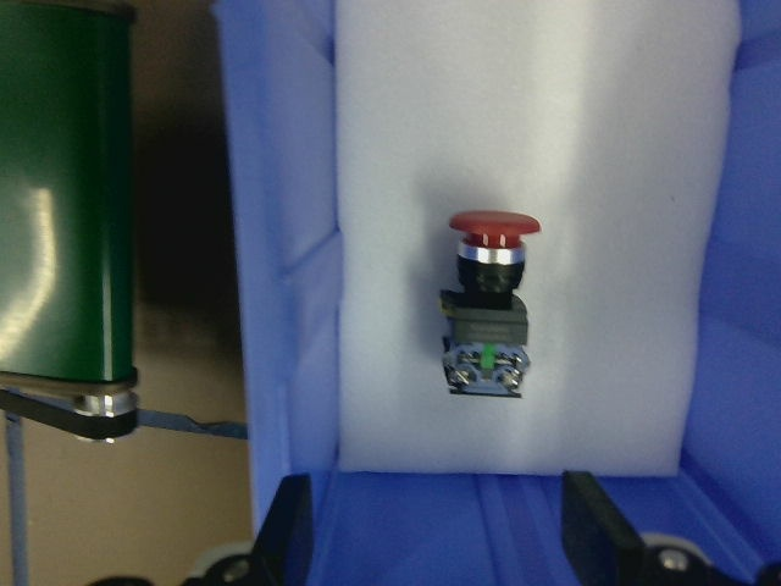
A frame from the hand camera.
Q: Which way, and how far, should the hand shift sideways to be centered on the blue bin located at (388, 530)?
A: Left: 14 mm
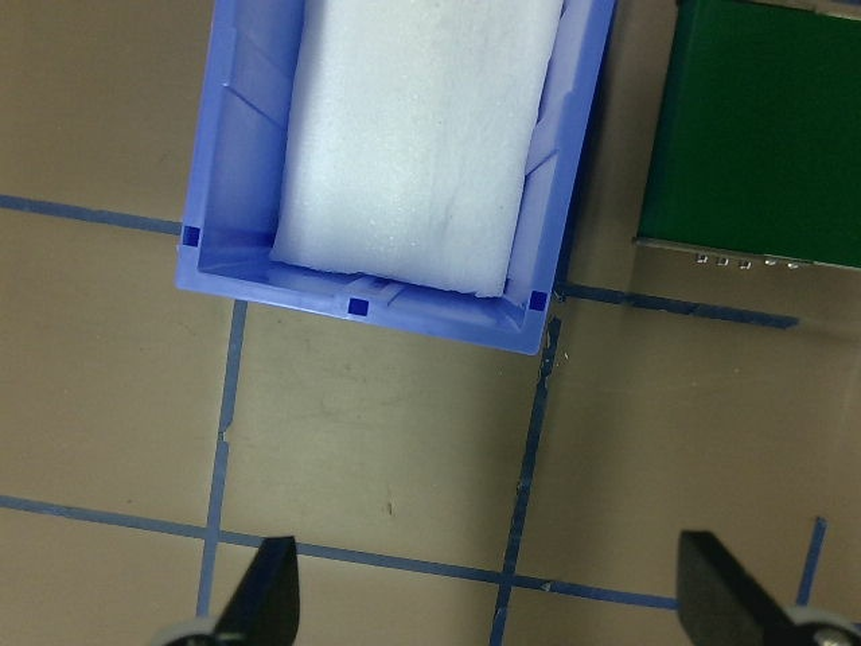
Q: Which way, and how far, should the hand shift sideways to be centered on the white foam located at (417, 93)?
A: Left: 26 mm
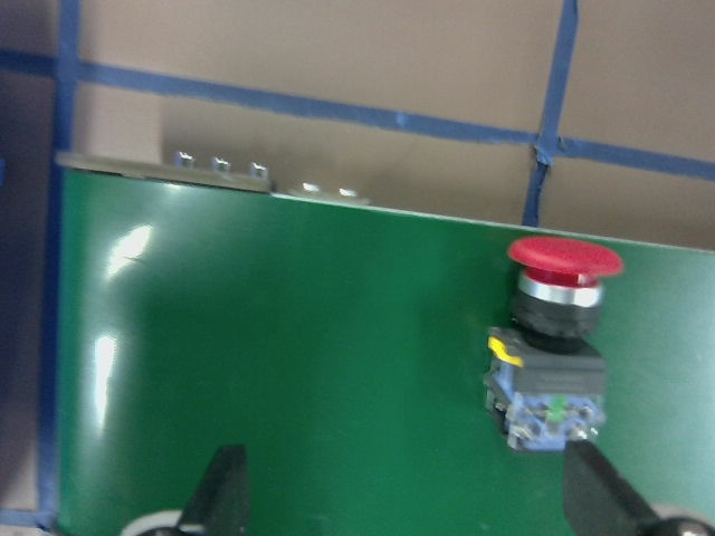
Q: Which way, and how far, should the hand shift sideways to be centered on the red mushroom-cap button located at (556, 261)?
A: Right: 64 mm
